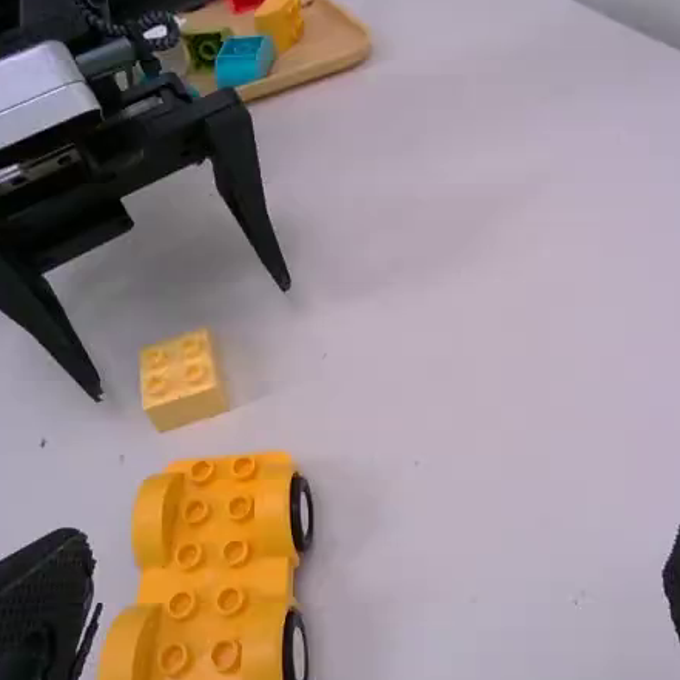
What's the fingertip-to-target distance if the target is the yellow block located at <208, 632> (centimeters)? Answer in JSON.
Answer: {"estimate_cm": 12.3}
